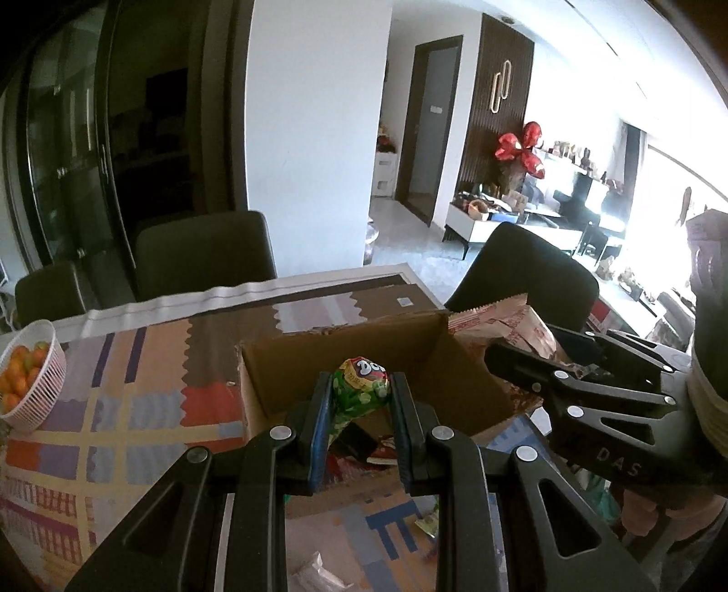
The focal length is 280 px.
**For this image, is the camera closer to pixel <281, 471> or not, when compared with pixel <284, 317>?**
Yes.

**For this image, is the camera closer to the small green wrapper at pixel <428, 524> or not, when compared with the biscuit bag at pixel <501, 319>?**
No.

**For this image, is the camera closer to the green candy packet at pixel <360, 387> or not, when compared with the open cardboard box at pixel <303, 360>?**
Yes.

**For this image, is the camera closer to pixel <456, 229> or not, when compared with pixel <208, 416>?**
No.

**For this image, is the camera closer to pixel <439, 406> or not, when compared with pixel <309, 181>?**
Yes.

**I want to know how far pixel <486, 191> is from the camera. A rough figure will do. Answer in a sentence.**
The distance between the lens and pixel <486, 191> is 2.23 metres.

